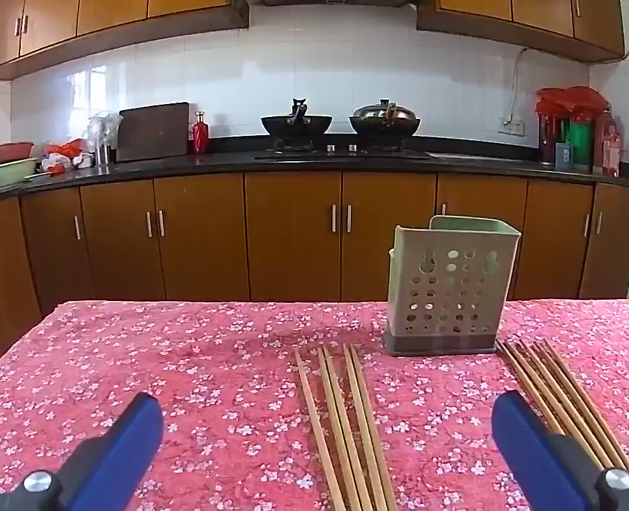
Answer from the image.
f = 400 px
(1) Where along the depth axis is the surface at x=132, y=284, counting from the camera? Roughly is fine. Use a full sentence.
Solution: The estimated depth of the surface at x=132, y=284 from the camera is 5 feet.
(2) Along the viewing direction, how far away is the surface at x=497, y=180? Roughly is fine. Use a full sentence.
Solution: From where the picture was taken, the surface at x=497, y=180 is about 5 feet away.
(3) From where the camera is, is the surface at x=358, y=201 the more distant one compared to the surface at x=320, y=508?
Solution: yep
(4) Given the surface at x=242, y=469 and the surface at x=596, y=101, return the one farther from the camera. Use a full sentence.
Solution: Checking the surface at x=242, y=469 against the surface at x=596, y=101, the farther from the camera turns out to be the surface at x=596, y=101.
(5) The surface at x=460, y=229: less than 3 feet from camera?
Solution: yep
